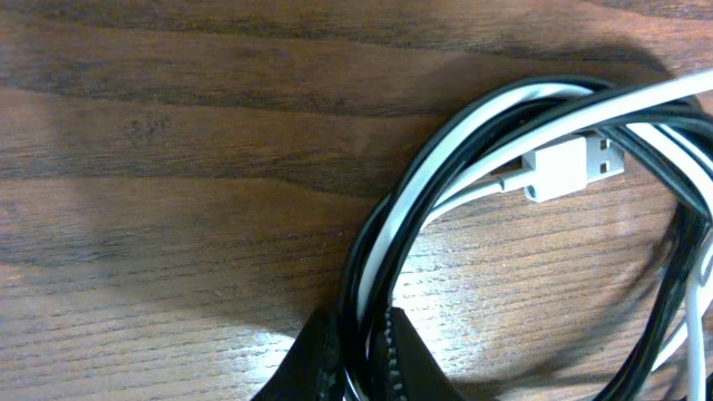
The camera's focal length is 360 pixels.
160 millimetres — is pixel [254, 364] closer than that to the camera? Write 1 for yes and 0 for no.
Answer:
1
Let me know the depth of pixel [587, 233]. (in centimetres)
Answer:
About 10.2 centimetres
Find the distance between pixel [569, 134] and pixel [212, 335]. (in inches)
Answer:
About 4.0 inches
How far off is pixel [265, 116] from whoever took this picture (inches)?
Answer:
About 2.9 inches
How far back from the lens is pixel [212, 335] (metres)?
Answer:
About 0.092 metres
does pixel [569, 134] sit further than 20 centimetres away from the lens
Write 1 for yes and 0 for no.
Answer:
0
